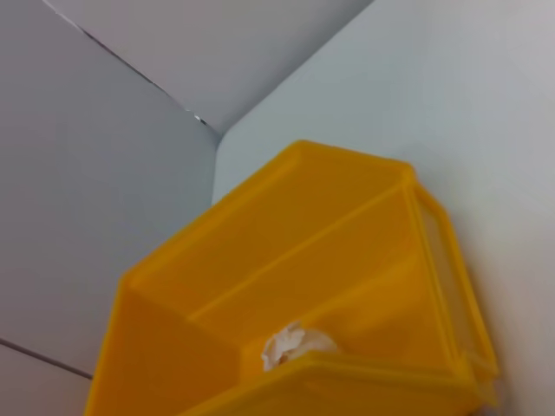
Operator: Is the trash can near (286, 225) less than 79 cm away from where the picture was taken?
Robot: Yes.
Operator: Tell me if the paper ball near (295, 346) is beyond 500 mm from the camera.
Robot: No.
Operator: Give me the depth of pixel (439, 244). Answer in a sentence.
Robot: Pixel (439, 244) is at a depth of 28.7 cm.
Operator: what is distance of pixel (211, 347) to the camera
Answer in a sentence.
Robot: Pixel (211, 347) is at a depth of 41.1 cm.
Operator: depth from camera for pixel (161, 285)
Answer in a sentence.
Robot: The distance from the camera to pixel (161, 285) is 38.7 cm.
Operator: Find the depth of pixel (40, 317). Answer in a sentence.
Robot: The z-distance from the camera to pixel (40, 317) is 40.7 cm.
